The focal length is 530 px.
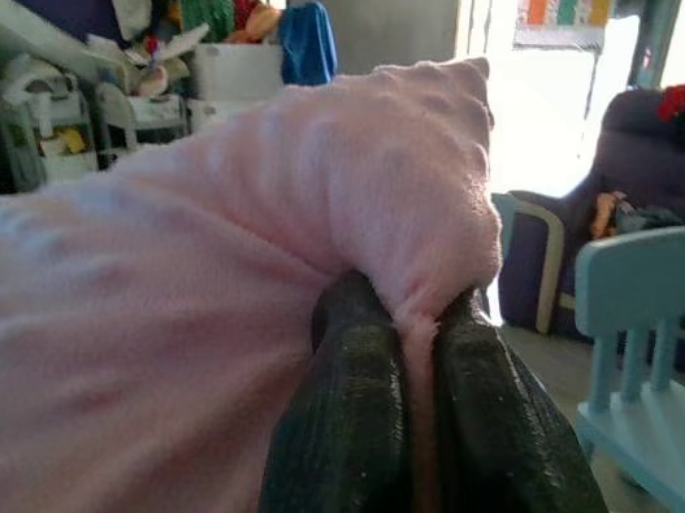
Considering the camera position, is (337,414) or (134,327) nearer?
(337,414)

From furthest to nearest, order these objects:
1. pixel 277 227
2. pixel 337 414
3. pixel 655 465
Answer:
pixel 655 465 > pixel 277 227 > pixel 337 414

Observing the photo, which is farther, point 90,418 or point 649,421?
point 649,421

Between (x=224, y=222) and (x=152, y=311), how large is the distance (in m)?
0.024

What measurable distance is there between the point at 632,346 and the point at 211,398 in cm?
115.2

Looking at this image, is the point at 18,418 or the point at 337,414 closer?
the point at 337,414

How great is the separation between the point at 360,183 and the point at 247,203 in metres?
0.033

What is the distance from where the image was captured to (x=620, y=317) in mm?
994

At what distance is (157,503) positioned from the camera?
84 mm

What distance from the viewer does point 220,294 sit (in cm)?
10.9

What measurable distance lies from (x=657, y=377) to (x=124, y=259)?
49.70 inches

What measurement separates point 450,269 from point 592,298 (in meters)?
0.976

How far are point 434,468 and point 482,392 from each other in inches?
0.49

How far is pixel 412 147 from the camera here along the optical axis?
0.097 m

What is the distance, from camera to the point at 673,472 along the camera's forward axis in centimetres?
90.8

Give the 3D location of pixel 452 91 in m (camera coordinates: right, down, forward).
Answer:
(0.030, -0.044, 0.142)

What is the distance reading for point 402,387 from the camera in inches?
2.62

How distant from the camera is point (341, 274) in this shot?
103mm

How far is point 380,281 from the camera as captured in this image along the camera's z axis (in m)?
0.088

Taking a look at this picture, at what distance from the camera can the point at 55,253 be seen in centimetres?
12.1

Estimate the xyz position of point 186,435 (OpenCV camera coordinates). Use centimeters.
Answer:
(-2.7, 3.1, 9.1)

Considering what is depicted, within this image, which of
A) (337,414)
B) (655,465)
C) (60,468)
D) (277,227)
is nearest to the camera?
(337,414)

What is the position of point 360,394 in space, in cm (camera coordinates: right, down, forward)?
(0.2, 1.6, 6.2)
